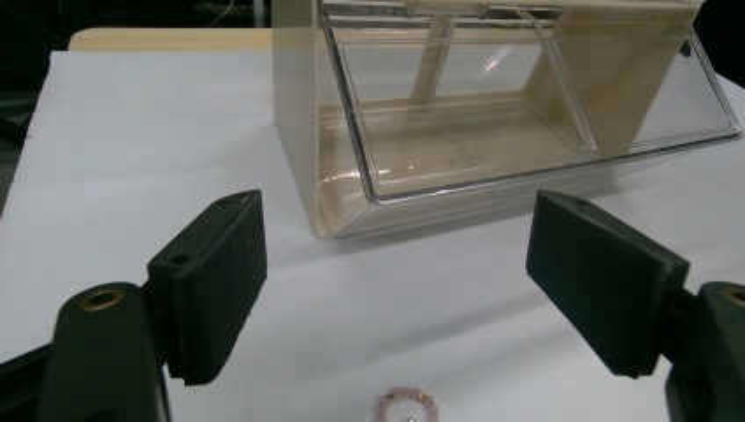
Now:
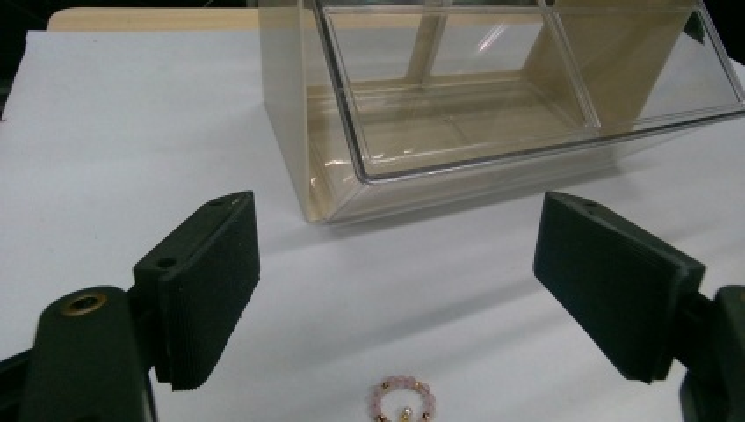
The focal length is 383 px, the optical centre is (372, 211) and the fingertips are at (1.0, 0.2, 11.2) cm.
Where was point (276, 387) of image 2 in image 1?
[286, 397]
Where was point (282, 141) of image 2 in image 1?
[291, 158]
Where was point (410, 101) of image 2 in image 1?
[415, 120]
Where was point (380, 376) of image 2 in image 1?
[386, 387]
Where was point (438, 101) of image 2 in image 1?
[442, 120]
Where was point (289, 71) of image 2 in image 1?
[300, 90]
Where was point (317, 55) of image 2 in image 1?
[328, 75]
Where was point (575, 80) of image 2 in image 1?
[572, 104]
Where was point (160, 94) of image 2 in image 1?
[175, 112]
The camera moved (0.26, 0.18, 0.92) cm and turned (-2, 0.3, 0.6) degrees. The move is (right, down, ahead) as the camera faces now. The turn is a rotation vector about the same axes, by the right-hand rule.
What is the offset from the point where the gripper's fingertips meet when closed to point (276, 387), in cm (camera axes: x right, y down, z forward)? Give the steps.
Same point in image 1: (286, 397)
Lens distortion: small
With the camera's turn undone = (286, 397) rotated by (2, -0.3, -0.6) degrees = (287, 382)
Disparity in x = 287 - 276 = 11 px
Pixels from centre = 287 - 372 = -85 px
Depth = (focal length * move right - pixels from centre * move ahead) / disparity = (383 * 0.26 - (-85) * 0.92) / 11 = (99.58 - (-78.2)) / 11 = 177.78 / 11 = 16.2 cm
Right of the camera = (x - centre x) * depth / focal length = (276 - 372) * 16.2 / 383 = -4.1 cm
Down from the camera = (y - centre y) * depth / focal length = (387 - 211) * 16.2 / 383 = 7.4 cm
Offset = (right, down, depth) - fingertips = (-4.1, 7.4, 16.2) - (1.0, 0.2, 11.2) = (-5.1, 7.2, 5.0) cm
Between the fingers? no
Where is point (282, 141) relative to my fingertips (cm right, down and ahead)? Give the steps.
Same point in image 1: (291, 158)
Lens distortion: small
With the camera's turn undone = (291, 158) rotated by (2, -0.3, -0.6) degrees = (288, 145)
Disparity in x = 288 - 282 = 6 px, too small to triangulate
Depth by eye: about 25.4 cm
Right of the camera = (x - centre x) * depth / focal length = (282 - 372) * 25.4 / 383 = -6.0 cm
Down from the camera = (y - centre y) * depth / focal length = (141 - 211) * 25.4 / 383 = -4.6 cm
Offset = (right, down, depth) - fingertips = (-6.0, -4.6, 25.4) - (1.0, 0.2, 11.2) = (-7.0, -4.8, 14.2) cm
Between the fingers? no
